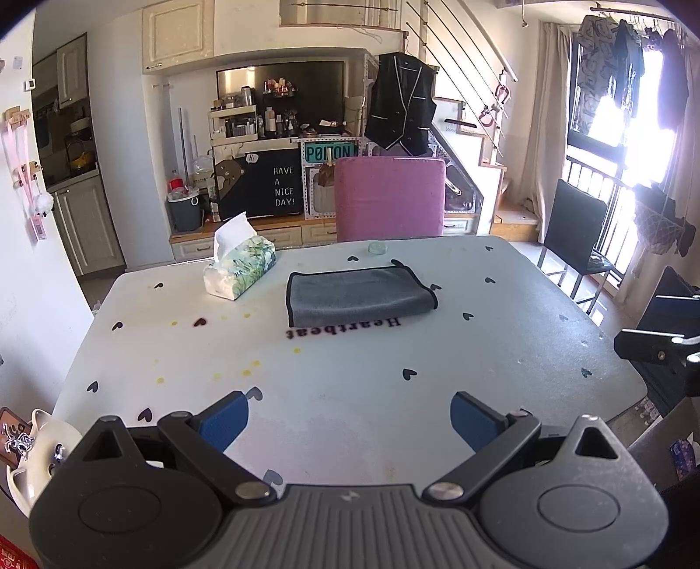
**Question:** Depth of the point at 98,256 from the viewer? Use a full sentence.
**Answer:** The distance between the camera and the point at 98,256 comes out to 2005 mm.

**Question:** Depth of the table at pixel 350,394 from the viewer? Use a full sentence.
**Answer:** The distance between the camera and the table at pixel 350,394 comes out to 500 mm.

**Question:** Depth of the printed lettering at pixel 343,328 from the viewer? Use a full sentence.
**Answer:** The distance between the camera and the printed lettering at pixel 343,328 comes out to 619 mm.

